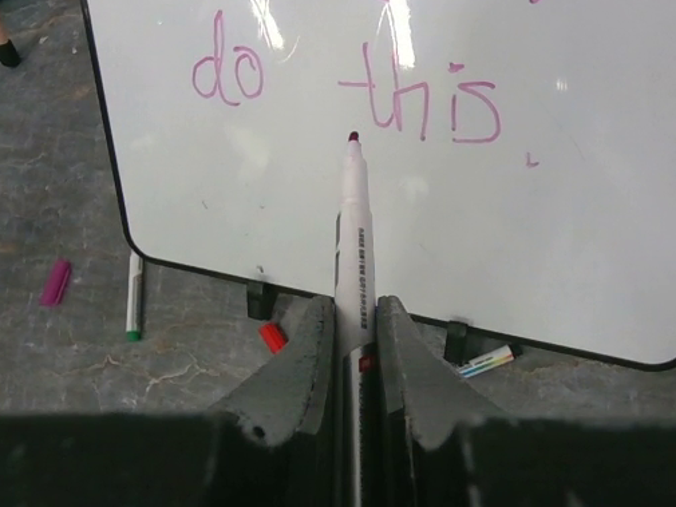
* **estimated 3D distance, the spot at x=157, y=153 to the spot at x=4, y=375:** 10 inches
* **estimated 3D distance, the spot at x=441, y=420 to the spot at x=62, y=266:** 20 inches
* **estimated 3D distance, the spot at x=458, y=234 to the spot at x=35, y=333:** 15 inches
